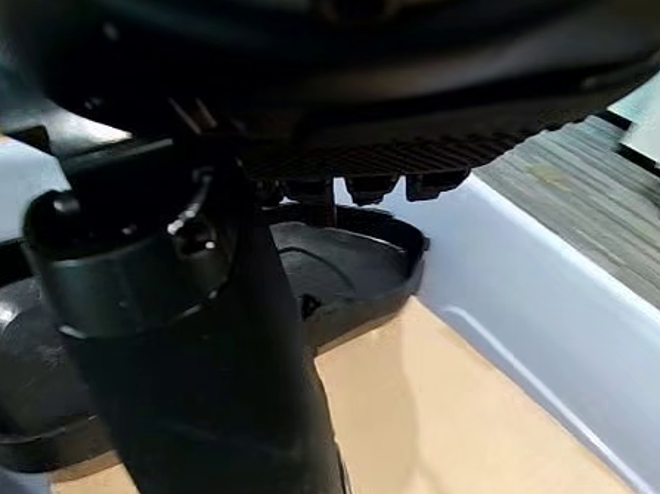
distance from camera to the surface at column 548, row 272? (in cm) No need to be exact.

Close to 26 centimetres.

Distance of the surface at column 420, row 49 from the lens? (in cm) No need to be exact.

It's about 5 centimetres away.

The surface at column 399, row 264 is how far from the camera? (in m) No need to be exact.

0.30 metres or so.

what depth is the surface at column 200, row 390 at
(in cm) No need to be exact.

Roughly 6 centimetres from the viewpoint.

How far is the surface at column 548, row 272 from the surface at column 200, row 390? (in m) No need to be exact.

Best guess: 0.24 metres.

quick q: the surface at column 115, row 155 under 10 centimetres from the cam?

yes

